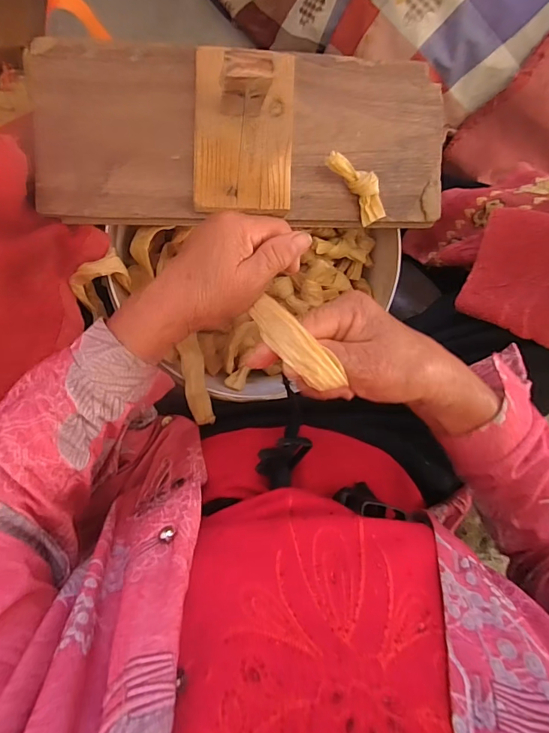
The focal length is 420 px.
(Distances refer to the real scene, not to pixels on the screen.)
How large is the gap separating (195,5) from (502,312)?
676mm

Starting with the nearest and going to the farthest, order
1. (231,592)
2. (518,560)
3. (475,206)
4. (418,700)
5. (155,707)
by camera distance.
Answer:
(155,707), (418,700), (231,592), (518,560), (475,206)

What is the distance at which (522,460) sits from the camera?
12.06 inches

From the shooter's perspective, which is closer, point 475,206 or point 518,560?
point 518,560

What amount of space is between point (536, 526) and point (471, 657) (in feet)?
0.40

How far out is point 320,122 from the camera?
386 millimetres

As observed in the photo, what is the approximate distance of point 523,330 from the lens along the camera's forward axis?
0.39 m

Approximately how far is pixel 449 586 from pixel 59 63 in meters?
0.50

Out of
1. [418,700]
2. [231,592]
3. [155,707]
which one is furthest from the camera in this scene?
[231,592]

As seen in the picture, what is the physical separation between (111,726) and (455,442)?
253mm

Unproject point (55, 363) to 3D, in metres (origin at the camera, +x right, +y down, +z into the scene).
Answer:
(-0.151, -0.005, 0.288)

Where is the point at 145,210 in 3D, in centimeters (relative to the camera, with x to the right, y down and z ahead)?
(-12.2, -15.0, 38.1)

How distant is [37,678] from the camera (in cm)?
21.6

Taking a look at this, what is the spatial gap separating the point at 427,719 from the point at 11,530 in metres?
0.25

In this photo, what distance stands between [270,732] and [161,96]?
1.480 feet

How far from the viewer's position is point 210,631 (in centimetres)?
25.2

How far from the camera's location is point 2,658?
8.69 inches

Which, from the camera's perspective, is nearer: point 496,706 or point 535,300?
point 496,706

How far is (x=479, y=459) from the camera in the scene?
313 millimetres

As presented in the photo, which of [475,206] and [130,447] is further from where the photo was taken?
[475,206]

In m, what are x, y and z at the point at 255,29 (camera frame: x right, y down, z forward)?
(-0.031, -0.543, 0.615)

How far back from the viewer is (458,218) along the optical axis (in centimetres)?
50.7

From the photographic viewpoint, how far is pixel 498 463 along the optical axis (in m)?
0.31
